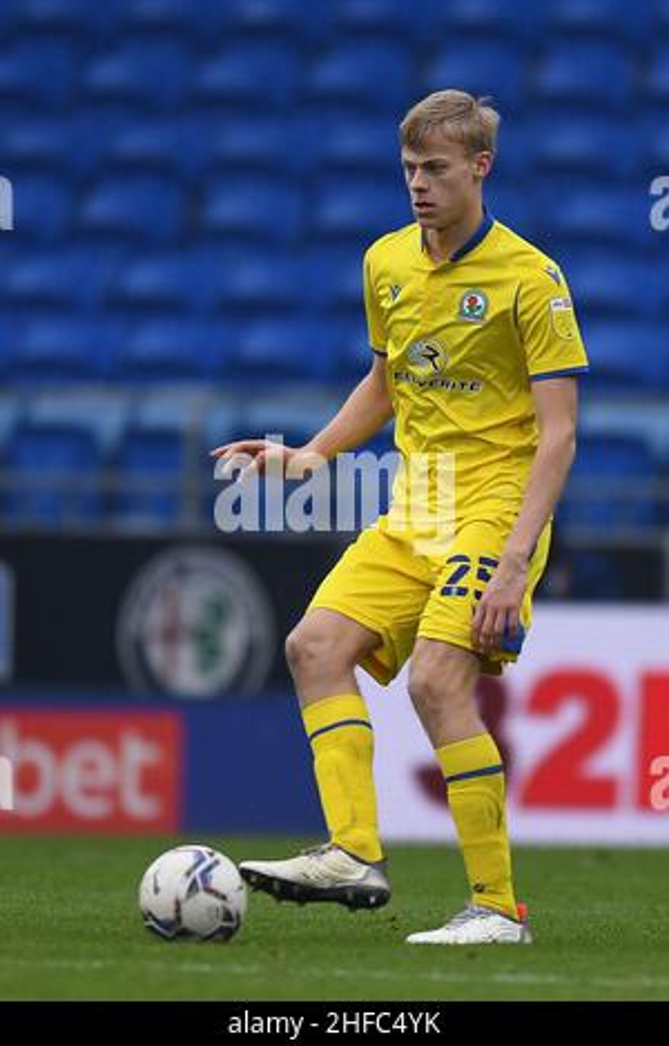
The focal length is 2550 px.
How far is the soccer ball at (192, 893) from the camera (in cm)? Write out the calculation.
Edges: (138, 893), (247, 893)
Real size ≈ 26.6 cm
Size in pixels = 247 − 138 = 109 px
Depth = focal length × real size ÷ size in pixels = 2550 × 26.6 ÷ 109 = 622.3 cm
